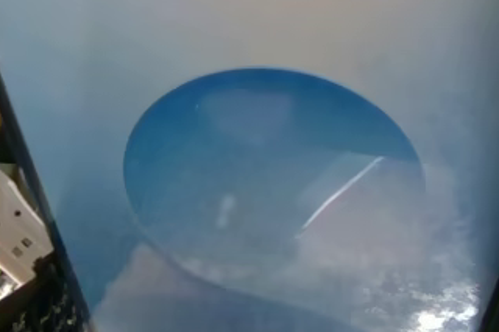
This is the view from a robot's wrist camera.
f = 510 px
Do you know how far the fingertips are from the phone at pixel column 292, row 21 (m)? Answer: 0.055 m
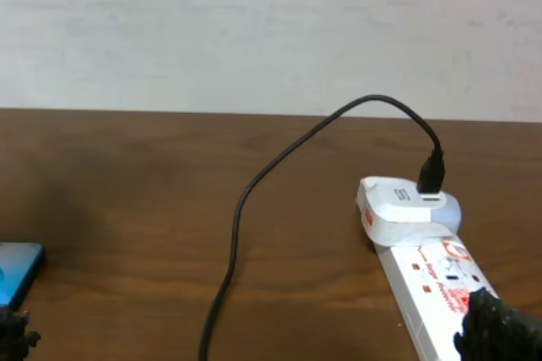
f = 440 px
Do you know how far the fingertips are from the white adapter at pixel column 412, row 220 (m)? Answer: 0.268 m
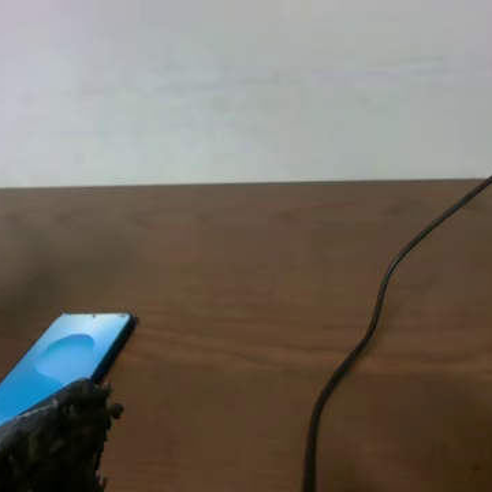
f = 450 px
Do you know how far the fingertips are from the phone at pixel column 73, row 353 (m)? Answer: 0.314 m
